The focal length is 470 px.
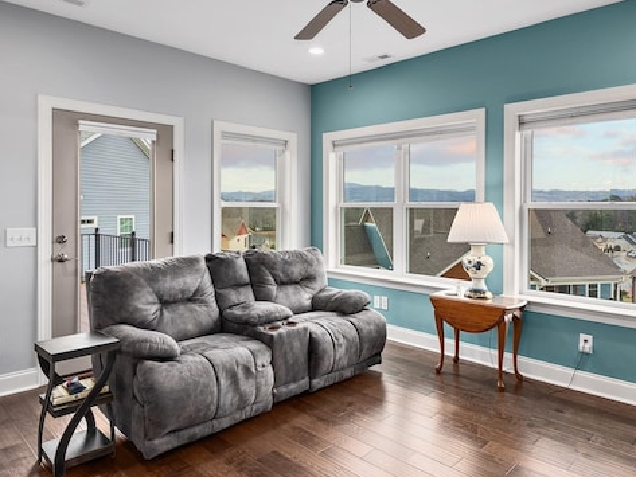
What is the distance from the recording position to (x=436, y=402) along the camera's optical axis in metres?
3.20

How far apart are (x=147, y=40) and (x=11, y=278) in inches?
85.5

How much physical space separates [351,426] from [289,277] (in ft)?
4.56

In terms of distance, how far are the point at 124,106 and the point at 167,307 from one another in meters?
1.85

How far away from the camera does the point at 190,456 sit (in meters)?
2.62

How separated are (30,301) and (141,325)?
120 centimetres

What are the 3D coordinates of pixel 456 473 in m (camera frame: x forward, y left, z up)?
(2.36, -0.69, -1.17)

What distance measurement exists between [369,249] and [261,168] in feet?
4.82

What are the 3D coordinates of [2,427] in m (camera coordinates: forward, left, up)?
(3.01, 1.86, -1.12)

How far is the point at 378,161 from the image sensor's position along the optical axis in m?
4.90

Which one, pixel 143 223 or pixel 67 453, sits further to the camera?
pixel 143 223

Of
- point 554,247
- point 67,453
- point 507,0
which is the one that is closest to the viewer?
point 67,453

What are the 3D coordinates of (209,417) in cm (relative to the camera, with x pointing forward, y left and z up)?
(273, 60, -99)

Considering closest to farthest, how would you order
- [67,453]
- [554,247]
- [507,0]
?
[67,453], [507,0], [554,247]

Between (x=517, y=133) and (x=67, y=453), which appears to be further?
(x=517, y=133)

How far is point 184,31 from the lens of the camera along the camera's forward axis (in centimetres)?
382

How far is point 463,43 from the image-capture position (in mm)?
3914

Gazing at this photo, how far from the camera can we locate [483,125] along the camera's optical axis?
383 cm

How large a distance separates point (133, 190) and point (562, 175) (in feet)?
11.6

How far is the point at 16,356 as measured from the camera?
358 centimetres

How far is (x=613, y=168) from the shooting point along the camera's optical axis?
3229 millimetres

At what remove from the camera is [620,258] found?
3.24 m

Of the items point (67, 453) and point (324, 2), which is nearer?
point (67, 453)
